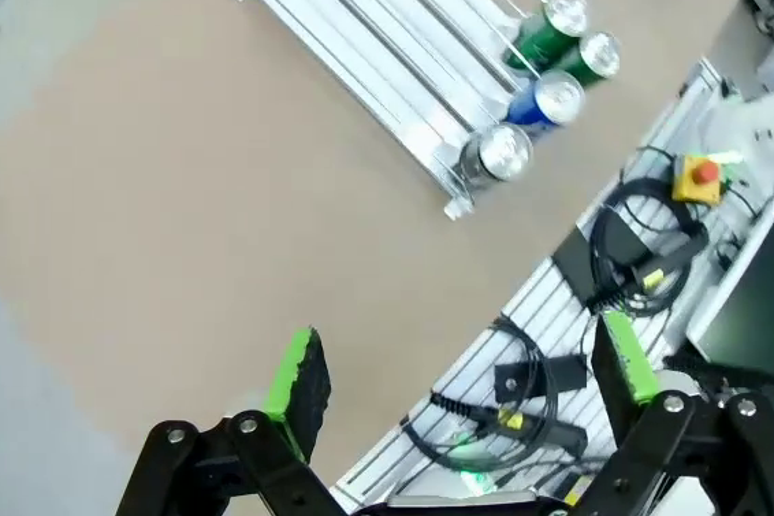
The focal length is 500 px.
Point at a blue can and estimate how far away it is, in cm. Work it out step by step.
Location: (549, 104)
Endpoints: (529, 86), (559, 126)
Apparent size = sqrt((559 - 529)^2 + (126 - 86)^2) = 50 px
Real size: about 4.7 cm
Depth = focal length * real size / apparent size = 500 * 4.7 / 50 = 47.0 cm
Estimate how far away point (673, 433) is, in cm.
8.1
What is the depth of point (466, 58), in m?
0.573
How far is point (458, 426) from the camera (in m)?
0.672
